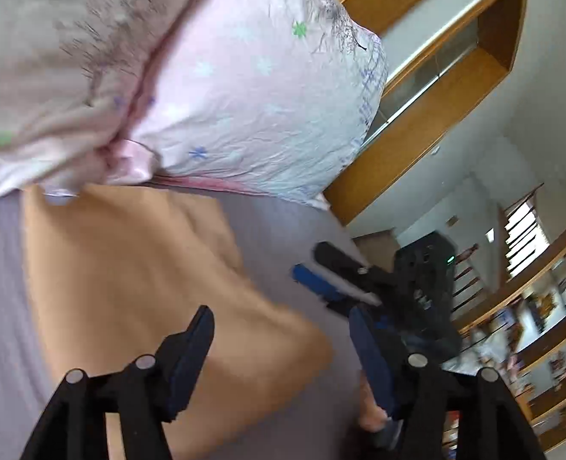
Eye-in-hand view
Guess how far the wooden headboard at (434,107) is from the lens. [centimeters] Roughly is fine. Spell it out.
One hundred forty-one centimetres
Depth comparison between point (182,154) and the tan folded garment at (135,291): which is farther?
Point (182,154)
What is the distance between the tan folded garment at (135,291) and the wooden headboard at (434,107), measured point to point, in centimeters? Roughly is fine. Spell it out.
One hundred eighty-eight centimetres
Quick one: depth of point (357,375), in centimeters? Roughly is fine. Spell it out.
Thirty-one centimetres
